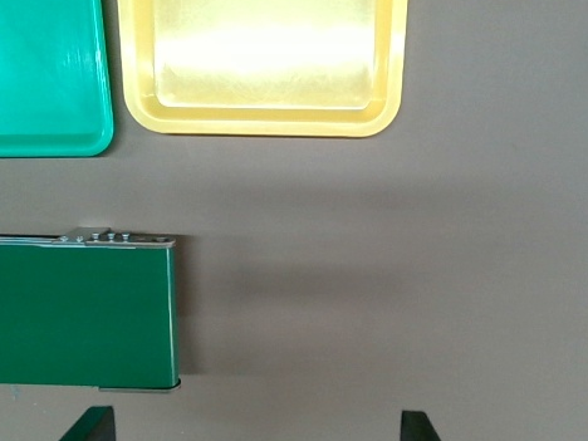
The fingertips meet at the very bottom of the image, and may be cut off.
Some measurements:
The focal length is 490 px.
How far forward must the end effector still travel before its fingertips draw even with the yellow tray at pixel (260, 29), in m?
0.336 m
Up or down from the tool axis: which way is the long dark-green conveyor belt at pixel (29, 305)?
Down
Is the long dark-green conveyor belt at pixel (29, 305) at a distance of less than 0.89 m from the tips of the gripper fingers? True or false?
True
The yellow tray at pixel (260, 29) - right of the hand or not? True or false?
False
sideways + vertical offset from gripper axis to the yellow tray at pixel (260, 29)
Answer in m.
Left 0.019 m and up 0.231 m
